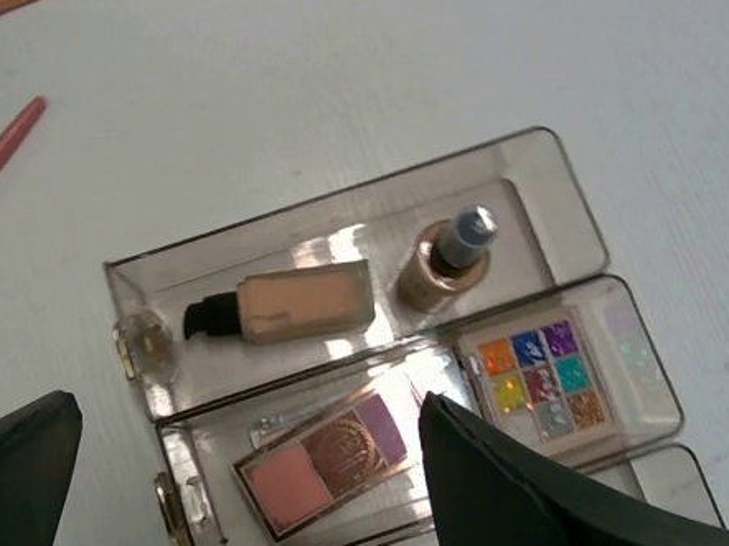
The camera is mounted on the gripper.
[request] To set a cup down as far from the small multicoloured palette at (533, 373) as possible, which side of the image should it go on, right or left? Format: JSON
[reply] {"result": "left"}
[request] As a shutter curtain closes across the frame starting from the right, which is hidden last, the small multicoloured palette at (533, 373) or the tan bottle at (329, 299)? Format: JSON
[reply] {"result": "the tan bottle"}
